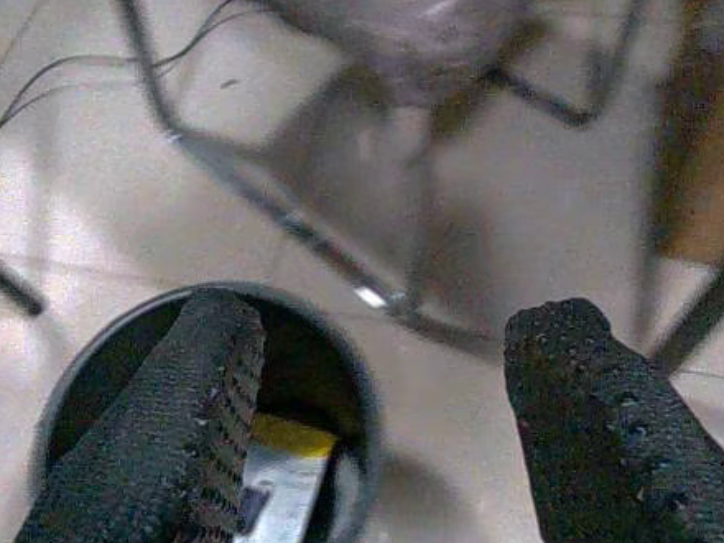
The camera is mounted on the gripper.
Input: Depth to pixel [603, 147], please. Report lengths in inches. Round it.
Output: 33 inches
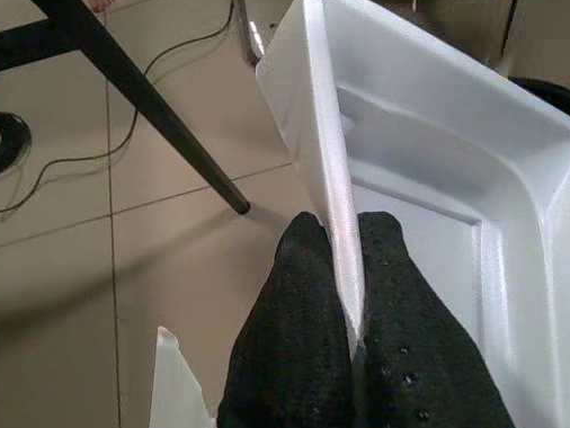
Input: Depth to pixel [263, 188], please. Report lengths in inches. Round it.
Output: 32 inches
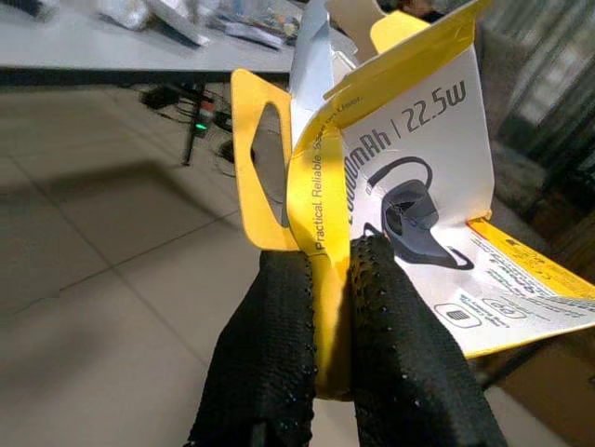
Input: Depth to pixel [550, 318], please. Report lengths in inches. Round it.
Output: 4 inches
